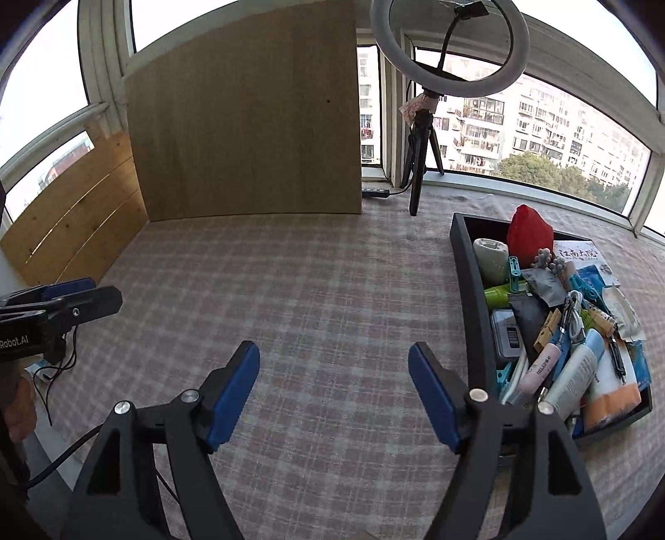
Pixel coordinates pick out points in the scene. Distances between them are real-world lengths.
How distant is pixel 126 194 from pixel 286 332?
1.897ft

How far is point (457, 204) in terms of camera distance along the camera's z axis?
461 mm

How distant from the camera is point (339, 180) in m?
0.422

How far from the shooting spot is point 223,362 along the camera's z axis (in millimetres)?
277

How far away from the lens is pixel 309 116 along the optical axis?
36.3 cm

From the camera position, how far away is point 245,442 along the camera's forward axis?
0.211 metres

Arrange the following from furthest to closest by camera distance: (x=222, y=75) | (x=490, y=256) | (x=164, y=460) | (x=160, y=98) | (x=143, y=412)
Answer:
(x=160, y=98) → (x=222, y=75) → (x=490, y=256) → (x=164, y=460) → (x=143, y=412)

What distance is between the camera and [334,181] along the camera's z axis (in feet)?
1.392

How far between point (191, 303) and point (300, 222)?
0.234m

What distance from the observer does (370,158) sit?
0.536 m

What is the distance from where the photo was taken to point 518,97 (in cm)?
34.2

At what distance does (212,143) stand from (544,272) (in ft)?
1.957

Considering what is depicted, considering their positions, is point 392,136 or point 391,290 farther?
point 392,136

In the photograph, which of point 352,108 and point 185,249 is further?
point 185,249

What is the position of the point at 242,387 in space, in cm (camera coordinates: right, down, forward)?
(-3.4, 4.1, 8.6)

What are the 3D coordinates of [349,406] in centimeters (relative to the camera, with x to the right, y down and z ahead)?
(1.6, 13.0, 23.6)

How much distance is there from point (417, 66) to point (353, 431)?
0.490 m

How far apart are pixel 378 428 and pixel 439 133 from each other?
558mm

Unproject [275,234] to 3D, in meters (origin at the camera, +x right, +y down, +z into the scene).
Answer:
(-0.100, -0.073, 0.434)

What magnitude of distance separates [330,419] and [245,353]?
17.5 cm

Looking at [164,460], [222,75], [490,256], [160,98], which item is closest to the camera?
[164,460]

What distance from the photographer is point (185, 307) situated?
1.113 feet
